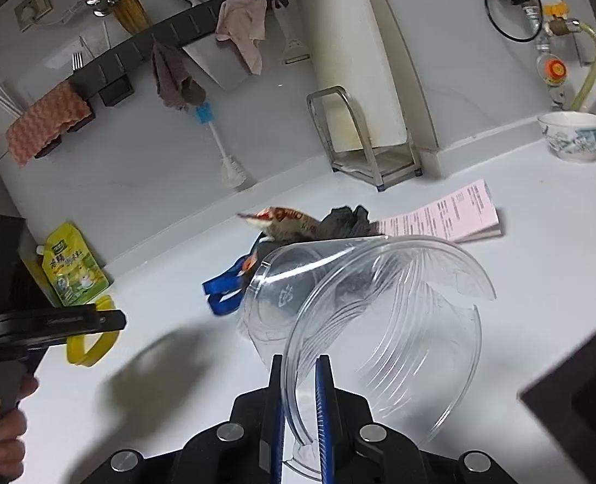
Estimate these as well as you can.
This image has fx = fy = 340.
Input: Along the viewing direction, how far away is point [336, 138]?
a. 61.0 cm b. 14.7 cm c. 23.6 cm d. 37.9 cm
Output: a. 61.0 cm
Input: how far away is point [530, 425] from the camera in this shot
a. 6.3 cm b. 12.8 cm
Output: b. 12.8 cm
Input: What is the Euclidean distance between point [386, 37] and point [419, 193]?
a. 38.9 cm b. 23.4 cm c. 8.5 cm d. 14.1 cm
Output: b. 23.4 cm
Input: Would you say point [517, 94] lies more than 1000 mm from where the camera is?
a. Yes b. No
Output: b. No
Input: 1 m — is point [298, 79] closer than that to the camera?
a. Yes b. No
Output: a. Yes
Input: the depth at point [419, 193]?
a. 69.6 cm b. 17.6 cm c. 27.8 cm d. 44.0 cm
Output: d. 44.0 cm
